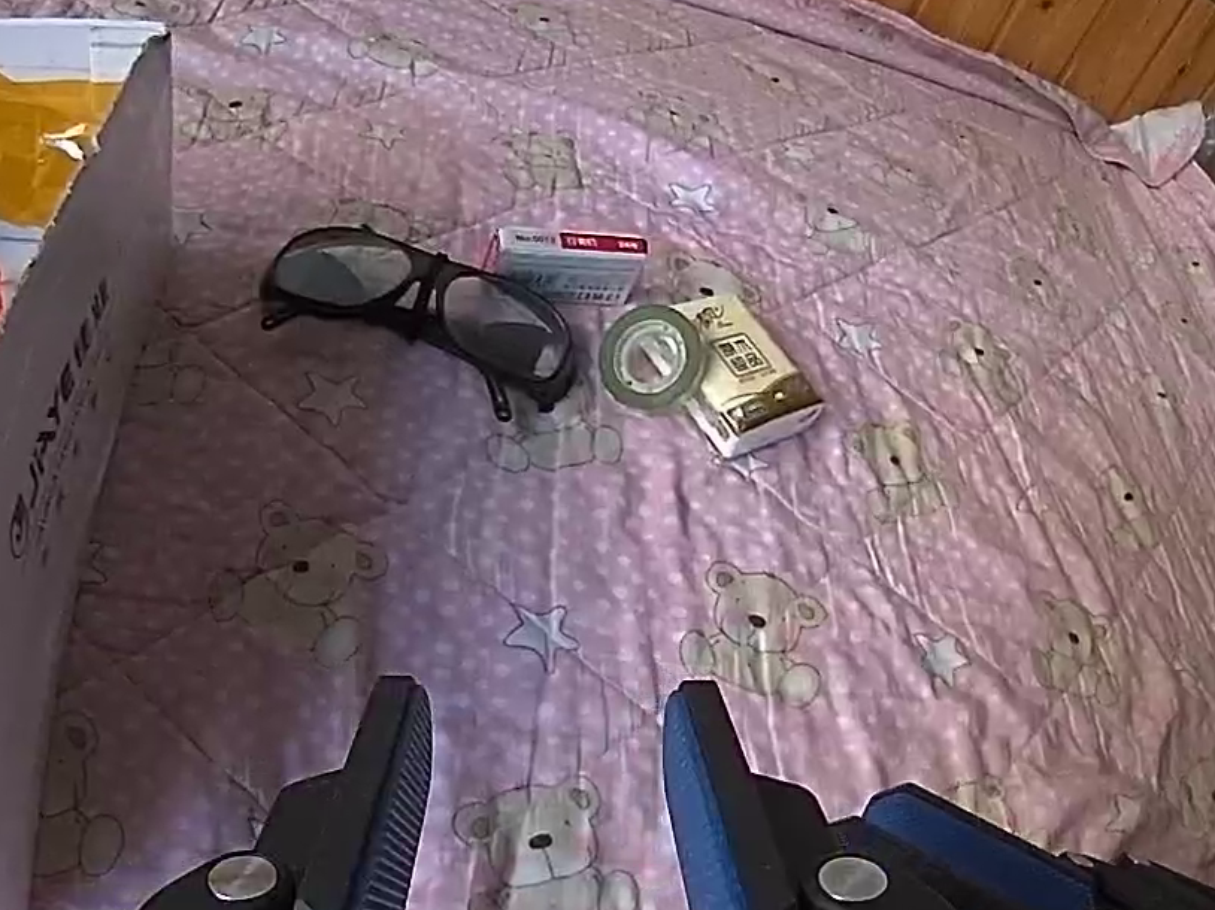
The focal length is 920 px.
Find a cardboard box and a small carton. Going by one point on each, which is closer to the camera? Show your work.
Cardboard box: at (29, 485), depth ≈ 23.4 cm
Small carton: at (587, 260), depth ≈ 40.9 cm
Comparison: 23.4 < 40.9
Closer: cardboard box
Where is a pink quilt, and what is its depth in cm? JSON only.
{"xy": [991, 500], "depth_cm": 43.2}
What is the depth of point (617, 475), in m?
0.382
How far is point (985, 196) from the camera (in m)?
0.621
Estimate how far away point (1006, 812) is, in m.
0.325
